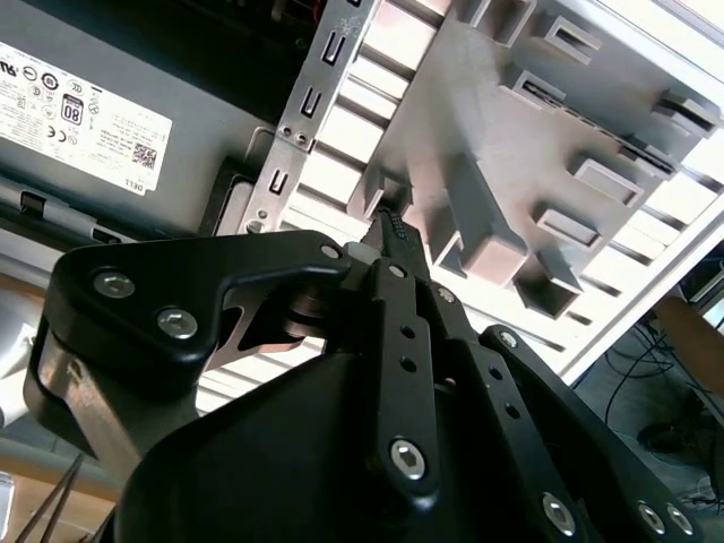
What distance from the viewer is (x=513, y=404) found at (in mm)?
89

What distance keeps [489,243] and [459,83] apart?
5.97 inches

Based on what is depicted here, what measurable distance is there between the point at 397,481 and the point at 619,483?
4.9cm

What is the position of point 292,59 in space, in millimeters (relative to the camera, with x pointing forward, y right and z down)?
(314, -48, -147)

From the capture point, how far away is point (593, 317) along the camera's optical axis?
44.0cm

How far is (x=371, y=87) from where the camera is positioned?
0.34 metres

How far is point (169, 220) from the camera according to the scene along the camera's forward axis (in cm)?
22.3

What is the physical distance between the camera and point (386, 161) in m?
0.36

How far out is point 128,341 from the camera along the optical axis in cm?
7.1

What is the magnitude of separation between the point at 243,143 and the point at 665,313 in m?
1.26

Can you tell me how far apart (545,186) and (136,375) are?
356mm

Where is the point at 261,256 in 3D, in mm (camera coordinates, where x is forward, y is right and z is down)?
(102, -23, -3)

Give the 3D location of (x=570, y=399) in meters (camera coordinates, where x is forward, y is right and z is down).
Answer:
(0.105, 0.049, 0.031)

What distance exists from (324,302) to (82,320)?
0.06m

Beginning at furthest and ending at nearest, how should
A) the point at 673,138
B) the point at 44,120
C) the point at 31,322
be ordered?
the point at 31,322, the point at 673,138, the point at 44,120

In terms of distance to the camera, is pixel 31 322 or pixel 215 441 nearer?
pixel 215 441

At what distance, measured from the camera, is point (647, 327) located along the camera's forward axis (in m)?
1.44

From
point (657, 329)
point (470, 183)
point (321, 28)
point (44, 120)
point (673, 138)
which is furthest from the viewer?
point (657, 329)

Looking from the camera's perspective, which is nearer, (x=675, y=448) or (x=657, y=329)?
(x=657, y=329)

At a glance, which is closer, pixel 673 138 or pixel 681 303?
pixel 673 138

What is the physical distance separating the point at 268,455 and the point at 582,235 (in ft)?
1.23

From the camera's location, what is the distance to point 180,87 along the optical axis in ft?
0.62

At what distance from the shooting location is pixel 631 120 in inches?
13.15
